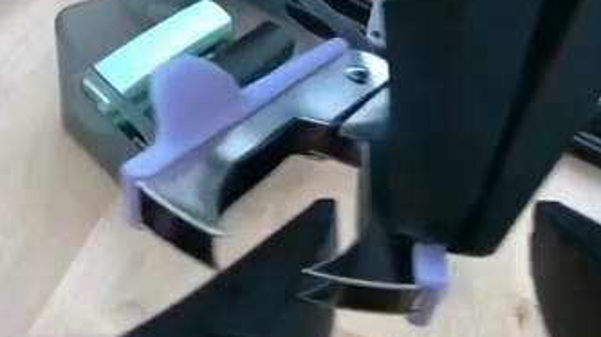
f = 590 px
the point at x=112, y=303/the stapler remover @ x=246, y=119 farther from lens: the point at x=112, y=303
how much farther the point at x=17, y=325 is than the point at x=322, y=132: 23 cm
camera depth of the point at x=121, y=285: 36 cm
